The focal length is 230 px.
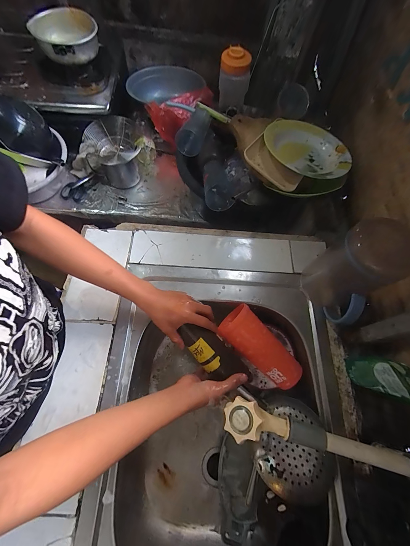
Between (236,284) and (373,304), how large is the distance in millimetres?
283

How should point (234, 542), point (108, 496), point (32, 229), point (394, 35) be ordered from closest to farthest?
point (32, 229) → point (108, 496) → point (234, 542) → point (394, 35)

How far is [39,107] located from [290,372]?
1091mm

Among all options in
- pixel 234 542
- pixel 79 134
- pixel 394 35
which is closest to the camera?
pixel 234 542

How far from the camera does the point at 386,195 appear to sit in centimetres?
46.8

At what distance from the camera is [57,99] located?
2.531 ft

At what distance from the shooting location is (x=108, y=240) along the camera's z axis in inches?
22.11

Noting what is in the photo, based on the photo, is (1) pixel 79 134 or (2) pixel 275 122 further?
(1) pixel 79 134

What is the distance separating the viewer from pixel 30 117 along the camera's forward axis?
0.67 meters

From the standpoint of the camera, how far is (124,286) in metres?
0.39

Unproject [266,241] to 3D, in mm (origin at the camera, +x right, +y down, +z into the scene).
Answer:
(159, -80, 582)

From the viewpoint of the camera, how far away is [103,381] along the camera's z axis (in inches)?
16.89

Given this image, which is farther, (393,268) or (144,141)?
(144,141)

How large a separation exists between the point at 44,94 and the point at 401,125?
3.329 ft

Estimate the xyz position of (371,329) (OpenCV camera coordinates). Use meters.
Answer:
(0.320, 0.109, 0.433)

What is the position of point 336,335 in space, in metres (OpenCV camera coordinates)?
(0.293, 0.139, 0.502)

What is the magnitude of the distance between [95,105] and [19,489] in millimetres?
988

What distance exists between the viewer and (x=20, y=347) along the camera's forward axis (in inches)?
9.62

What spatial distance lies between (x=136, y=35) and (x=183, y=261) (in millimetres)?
1128

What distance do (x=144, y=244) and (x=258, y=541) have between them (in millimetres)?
657

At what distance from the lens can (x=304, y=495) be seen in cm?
40.4

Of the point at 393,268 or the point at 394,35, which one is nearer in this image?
the point at 393,268

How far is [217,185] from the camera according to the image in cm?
61.2
